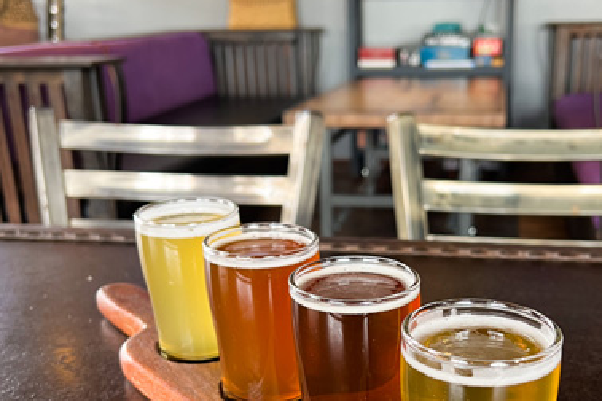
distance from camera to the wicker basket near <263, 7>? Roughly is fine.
12 feet

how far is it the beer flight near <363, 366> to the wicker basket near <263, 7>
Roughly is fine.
11 feet

